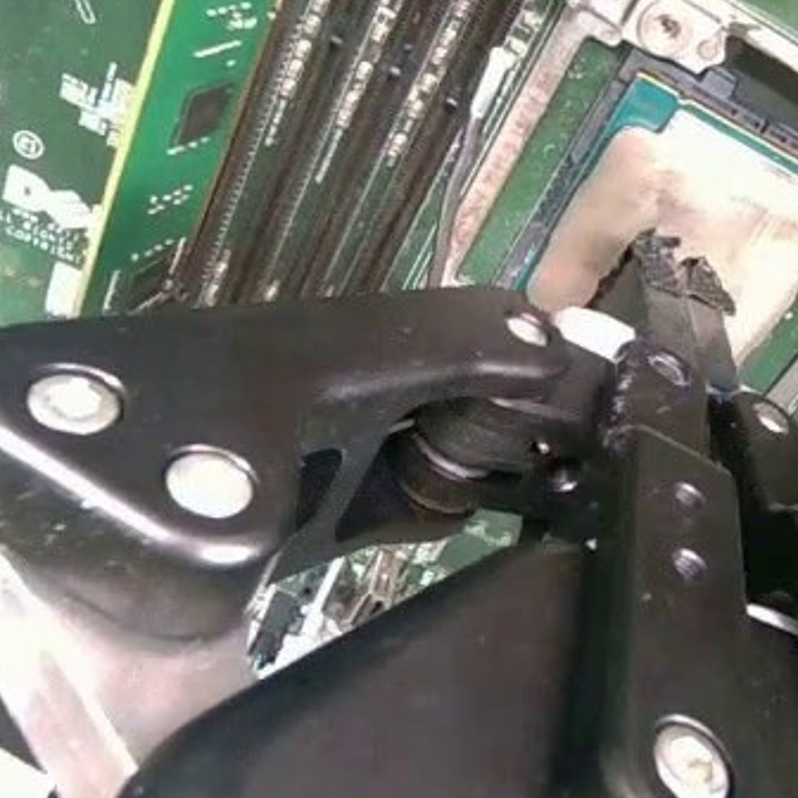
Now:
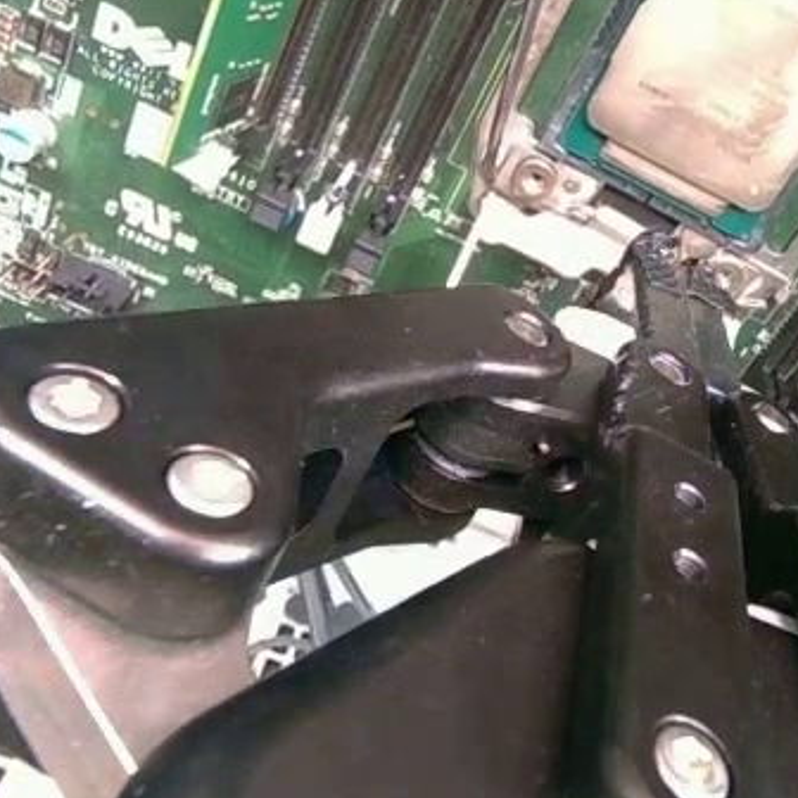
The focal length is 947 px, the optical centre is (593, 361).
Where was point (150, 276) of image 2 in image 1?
hidden
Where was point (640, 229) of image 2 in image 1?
hidden
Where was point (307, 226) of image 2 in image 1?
hidden
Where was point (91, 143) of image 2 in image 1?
[10, 300]
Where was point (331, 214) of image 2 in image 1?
hidden
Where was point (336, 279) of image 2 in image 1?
hidden
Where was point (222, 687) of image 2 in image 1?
on the gripper
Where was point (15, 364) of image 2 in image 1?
on the gripper
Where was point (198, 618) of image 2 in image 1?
on the gripper
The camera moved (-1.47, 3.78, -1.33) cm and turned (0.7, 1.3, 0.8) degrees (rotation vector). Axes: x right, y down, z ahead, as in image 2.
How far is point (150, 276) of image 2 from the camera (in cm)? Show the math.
In image 1: hidden, so can't triangulate
Depth by eye ≈ 21.5 cm
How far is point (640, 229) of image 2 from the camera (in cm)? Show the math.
In image 1: hidden, so can't triangulate
Depth by eye ≈ 19.9 cm
